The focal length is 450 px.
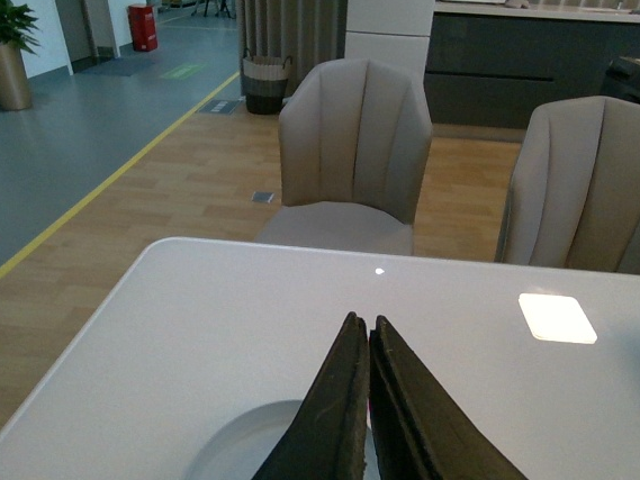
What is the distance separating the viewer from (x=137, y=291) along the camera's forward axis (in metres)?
0.67

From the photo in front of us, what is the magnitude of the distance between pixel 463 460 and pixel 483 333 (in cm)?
58.8

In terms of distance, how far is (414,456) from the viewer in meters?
0.07

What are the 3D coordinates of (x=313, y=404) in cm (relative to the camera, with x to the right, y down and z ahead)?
(-0.1, 2.6, 7.1)

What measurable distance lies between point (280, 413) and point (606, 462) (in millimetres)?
332

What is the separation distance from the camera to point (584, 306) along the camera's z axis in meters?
0.66

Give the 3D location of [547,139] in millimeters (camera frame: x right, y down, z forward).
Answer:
(493, -217, 960)

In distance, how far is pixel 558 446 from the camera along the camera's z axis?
0.46 m

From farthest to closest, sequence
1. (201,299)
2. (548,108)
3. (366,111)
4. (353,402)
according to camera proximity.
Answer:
(366,111)
(548,108)
(201,299)
(353,402)

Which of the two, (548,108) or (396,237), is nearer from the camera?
(548,108)

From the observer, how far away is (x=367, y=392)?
79 millimetres

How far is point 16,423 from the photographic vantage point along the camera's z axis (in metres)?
0.48

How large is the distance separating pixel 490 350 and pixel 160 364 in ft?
1.37

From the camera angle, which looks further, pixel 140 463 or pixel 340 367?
pixel 140 463

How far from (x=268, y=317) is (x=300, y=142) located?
639 millimetres

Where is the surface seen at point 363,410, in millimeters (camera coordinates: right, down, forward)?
(7, 27, 71)

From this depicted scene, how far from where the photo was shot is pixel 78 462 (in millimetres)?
439

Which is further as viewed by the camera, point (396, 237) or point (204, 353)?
point (396, 237)

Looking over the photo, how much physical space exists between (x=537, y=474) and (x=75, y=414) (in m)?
0.48

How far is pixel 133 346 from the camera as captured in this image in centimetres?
57.4

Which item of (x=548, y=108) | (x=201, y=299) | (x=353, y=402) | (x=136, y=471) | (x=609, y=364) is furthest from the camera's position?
(x=548, y=108)

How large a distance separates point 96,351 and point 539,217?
2.963 ft

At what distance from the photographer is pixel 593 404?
50.4 centimetres
